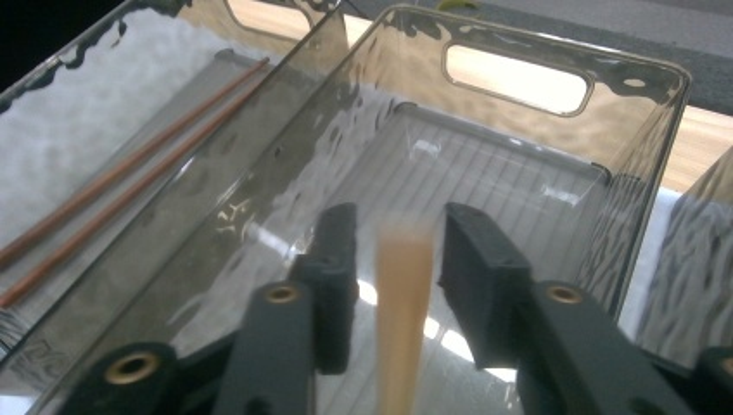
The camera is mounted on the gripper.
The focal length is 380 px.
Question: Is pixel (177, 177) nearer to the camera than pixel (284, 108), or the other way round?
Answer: pixel (177, 177)

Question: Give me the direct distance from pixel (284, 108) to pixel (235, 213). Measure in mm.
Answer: 73

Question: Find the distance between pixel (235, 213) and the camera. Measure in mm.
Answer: 176

